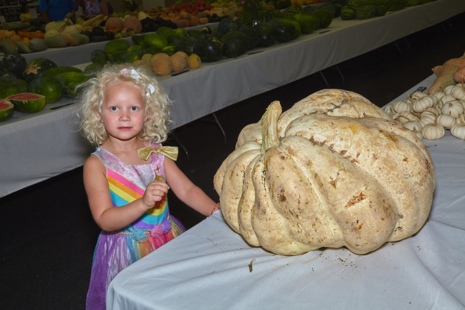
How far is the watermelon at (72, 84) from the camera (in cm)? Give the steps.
Endpoints: (56, 78), (89, 78)
True span ≈ 24.3 cm
Span in pixels = 89 − 56 = 33 px
Focal length ≈ 360 px
Depth = focal length × true span ÷ span in pixels = 360 × 24.3 ÷ 33 = 265.1 cm
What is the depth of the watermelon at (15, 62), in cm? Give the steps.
Endpoints: (2, 64), (26, 64)
True span ≈ 20.0 cm
Span in pixels = 26 − 2 = 24 px
Depth = focal length × true span ÷ span in pixels = 360 × 20.0 ÷ 24 = 300.0 cm
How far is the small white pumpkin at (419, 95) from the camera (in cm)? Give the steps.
Endpoints: (411, 98), (427, 94)
True span ≈ 9.5 cm
Span in pixels = √((427 − 411)² + (98 − 94)²) = 16 px
Depth = focal length × true span ÷ span in pixels = 360 × 9.5 ÷ 16 = 213.8 cm
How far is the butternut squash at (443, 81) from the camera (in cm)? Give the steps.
Endpoints: (428, 94), (458, 67)
True span ≈ 24.8 cm
Span in pixels = √((458 − 428)² + (94 − 67)²) = 40 px
Depth = focal length × true span ÷ span in pixels = 360 × 24.8 ÷ 40 = 223.2 cm
